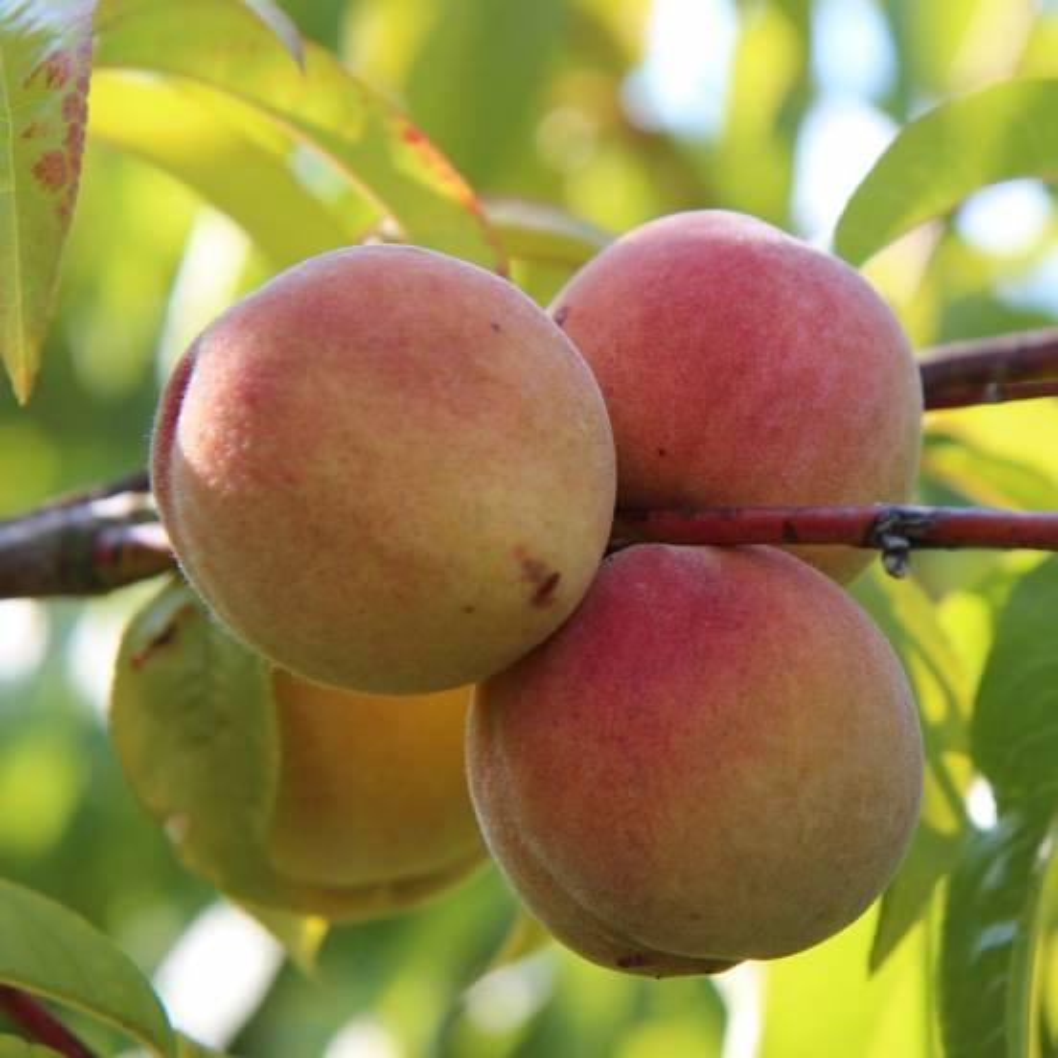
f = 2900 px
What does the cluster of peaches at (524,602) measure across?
roughly 4.7 inches
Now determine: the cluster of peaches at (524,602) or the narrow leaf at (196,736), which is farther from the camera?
the narrow leaf
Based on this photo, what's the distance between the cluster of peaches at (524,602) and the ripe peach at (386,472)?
roughly 1.1 inches
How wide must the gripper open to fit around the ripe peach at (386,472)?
roughly 2.5 inches
